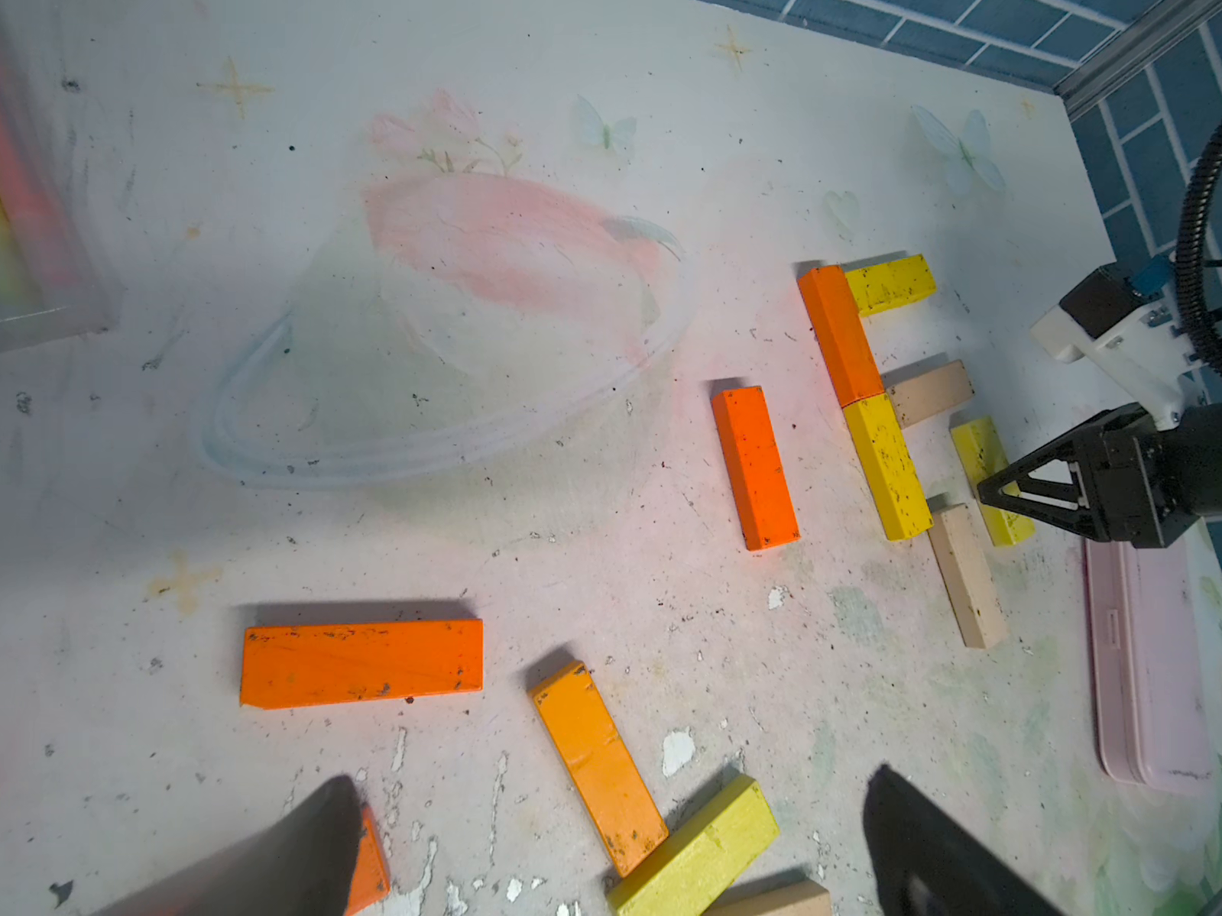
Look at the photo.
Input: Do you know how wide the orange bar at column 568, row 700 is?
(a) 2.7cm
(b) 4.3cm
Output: a
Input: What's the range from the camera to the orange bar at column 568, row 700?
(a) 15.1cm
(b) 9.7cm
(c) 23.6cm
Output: c
